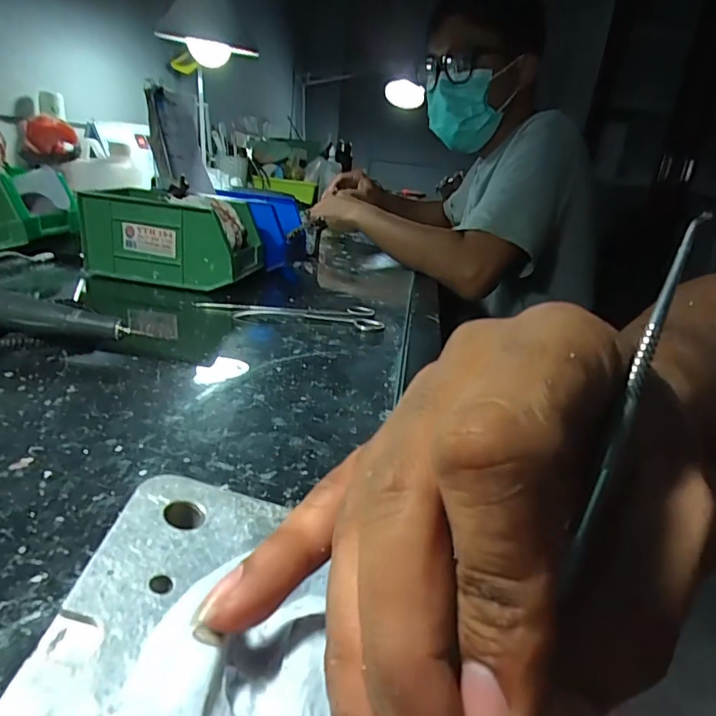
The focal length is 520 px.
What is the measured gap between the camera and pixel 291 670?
0.11 meters

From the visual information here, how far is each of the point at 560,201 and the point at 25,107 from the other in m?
0.85

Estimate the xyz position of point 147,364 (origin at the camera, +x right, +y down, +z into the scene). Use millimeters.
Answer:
(-146, 5, 362)

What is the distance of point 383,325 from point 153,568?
1.253 feet

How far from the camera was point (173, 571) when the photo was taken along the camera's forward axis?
123mm

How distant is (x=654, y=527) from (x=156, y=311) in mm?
536

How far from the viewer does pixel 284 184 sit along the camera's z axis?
5.198 ft

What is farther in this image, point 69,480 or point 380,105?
point 380,105

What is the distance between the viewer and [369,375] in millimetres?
383

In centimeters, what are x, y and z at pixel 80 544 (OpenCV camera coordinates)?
(-10.6, 7.1, 19.9)

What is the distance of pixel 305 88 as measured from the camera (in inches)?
94.02

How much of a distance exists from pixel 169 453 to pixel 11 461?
0.228 feet

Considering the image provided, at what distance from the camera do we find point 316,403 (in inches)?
13.06

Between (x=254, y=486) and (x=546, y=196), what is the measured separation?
701 mm

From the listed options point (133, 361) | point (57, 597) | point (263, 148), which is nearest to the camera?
point (57, 597)

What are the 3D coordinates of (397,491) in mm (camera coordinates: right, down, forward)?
(7, 25, 96)

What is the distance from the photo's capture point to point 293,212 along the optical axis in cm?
69.2

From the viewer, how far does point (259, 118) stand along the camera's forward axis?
165.3cm

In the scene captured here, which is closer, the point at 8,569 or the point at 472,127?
the point at 8,569

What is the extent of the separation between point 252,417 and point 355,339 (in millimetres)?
166

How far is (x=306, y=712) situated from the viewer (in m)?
0.10

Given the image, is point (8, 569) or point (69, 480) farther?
point (69, 480)

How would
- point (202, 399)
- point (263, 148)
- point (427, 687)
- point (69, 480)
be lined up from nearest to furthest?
point (427, 687) < point (69, 480) < point (202, 399) < point (263, 148)
